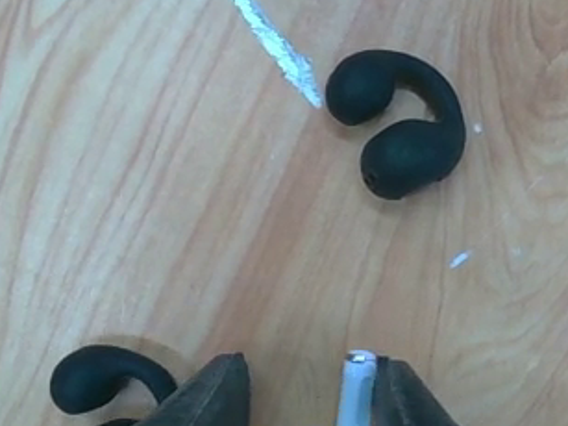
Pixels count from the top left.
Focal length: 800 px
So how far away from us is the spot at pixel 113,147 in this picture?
Somewhere near 5.9 inches.
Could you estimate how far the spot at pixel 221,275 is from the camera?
Roughly 5.9 inches.
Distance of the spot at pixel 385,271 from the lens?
I'd estimate 5.9 inches.
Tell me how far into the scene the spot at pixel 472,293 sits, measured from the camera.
Roughly 5.9 inches.
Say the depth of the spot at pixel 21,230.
Somewhere near 5.9 inches.
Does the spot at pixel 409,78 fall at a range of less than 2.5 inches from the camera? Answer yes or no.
No
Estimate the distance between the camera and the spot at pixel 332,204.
About 5.9 inches from the camera.
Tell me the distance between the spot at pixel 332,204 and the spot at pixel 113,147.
Roughly 1.6 inches in a straight line.
